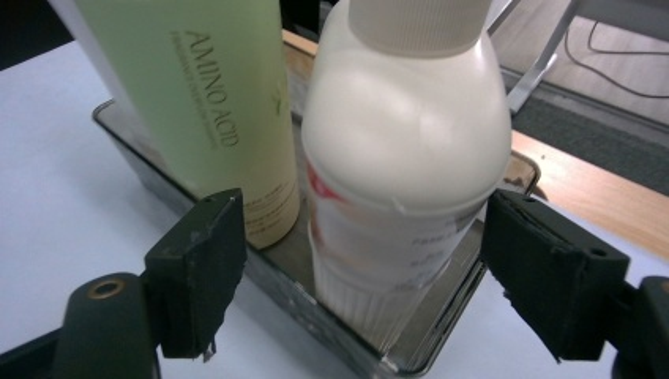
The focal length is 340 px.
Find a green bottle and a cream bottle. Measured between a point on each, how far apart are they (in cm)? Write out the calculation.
Green bottle: at (196, 87), depth ≈ 13.7 cm
Cream bottle: at (406, 150), depth ≈ 7.6 cm
Gap in the image plane ≈ 7.8 cm
Depth gap = 13.7 - 7.6 = 6.1 cm
Straight-line distance = sqrt(gap in the image plane^2 + depth gap^2) = sqrt(7.8^2 + 6.1^2) = 9.9 cm
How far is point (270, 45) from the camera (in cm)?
14.8
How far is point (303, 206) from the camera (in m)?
0.279
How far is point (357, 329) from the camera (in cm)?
15.2
